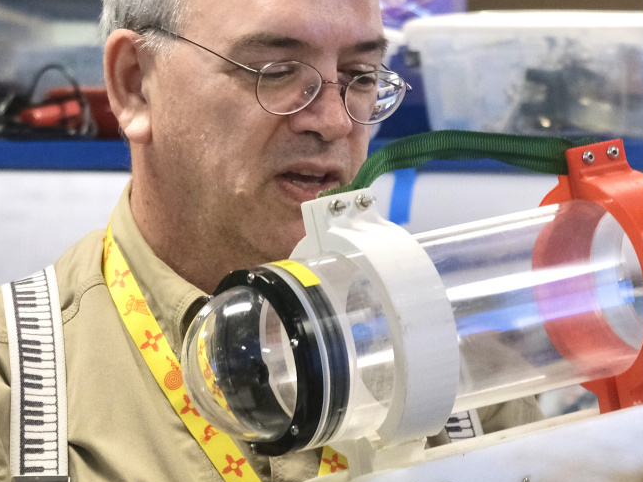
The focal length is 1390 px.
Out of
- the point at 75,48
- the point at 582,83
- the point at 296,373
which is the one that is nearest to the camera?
the point at 296,373

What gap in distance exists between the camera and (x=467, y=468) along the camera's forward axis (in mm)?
1024

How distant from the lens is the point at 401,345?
95 centimetres

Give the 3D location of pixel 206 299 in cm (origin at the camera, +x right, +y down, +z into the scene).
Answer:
(-12, 6, 143)

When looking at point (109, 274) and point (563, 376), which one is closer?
point (563, 376)

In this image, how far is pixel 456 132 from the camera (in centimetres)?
108

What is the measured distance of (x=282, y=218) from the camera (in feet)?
4.83

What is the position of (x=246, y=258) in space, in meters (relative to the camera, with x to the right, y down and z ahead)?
(-0.08, 0.02, 1.47)

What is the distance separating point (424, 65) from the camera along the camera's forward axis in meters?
2.13

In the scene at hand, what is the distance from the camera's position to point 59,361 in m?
1.30

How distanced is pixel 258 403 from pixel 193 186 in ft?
1.68

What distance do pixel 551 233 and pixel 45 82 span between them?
1.53 meters

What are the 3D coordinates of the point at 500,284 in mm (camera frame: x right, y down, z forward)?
(154, 38, 1197)

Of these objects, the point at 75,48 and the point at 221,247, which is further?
the point at 75,48

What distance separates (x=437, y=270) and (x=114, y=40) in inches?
24.3

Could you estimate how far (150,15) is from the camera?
1.55 m

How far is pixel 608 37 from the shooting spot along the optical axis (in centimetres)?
210

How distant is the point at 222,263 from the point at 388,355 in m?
0.49

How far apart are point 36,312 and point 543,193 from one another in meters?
1.22

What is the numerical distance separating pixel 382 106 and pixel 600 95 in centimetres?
62

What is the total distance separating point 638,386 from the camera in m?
1.11

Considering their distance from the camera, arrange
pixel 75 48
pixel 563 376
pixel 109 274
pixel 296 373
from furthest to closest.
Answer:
pixel 75 48 → pixel 109 274 → pixel 563 376 → pixel 296 373
